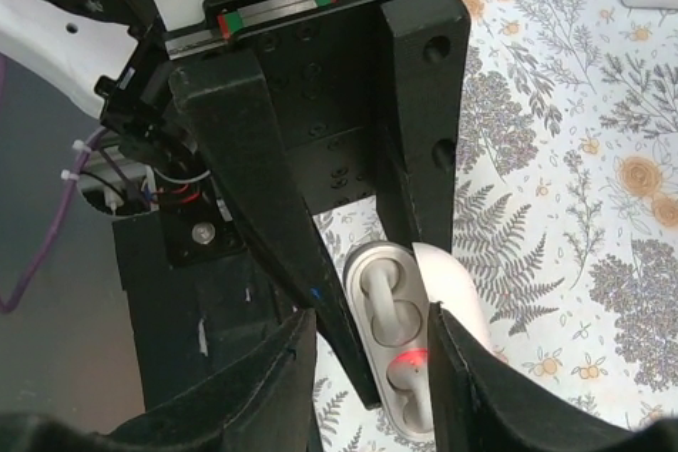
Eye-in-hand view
### Need to know: does aligning with the white earbud @ (406, 374) require a leftward move of the jaws?
A) Yes
B) No
B

### How far is the white earbud @ (406, 374) from me, looking through this camera?
A) 17.3 cm
B) 27.9 cm
A

